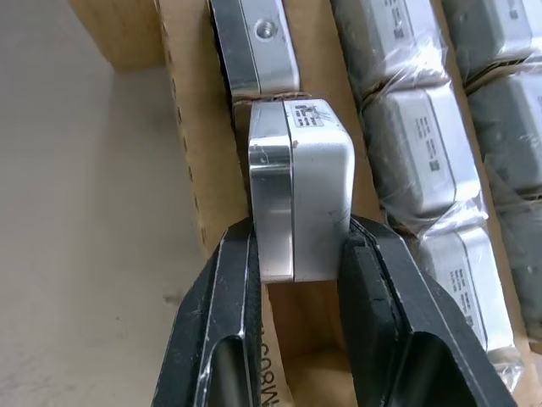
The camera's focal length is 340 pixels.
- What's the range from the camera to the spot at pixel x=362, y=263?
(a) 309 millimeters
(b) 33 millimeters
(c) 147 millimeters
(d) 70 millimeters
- d
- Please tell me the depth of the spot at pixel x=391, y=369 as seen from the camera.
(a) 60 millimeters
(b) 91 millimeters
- a
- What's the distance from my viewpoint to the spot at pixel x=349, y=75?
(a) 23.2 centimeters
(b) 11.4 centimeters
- b
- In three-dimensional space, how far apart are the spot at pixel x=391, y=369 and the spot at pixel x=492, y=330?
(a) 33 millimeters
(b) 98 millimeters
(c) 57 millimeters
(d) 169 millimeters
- c
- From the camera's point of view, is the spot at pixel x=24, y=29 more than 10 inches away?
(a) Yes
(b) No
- b
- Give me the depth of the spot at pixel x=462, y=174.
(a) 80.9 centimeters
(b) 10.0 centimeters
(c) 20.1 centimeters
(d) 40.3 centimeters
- b
